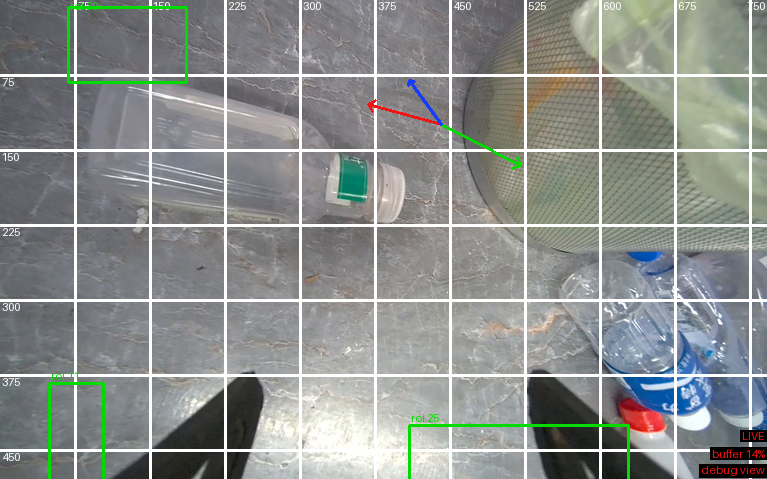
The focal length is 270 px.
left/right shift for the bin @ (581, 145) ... 0.12 metres to the right
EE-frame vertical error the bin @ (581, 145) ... 0.06 metres up
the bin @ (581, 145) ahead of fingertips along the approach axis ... 0.10 metres
